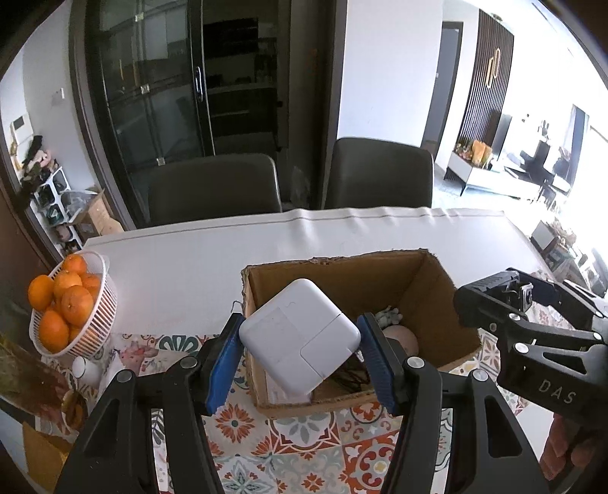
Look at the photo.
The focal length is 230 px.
The white charger located at column 300, row 334 is how far from the camera?
1. 4.6 cm
2. 1.0 cm
3. 2.2 cm
4. 9.6 cm
4
The spot at column 183, row 190 and the spot at column 392, row 76: how much farther off is the second one?
1. 76.7 cm
2. 39.7 cm
2
What's the straight distance from the white charger located at column 300, row 334 over to the box located at column 429, row 304?
1. 219.3 cm
2. 51.0 cm
3. 105.8 cm
4. 24.6 cm
4
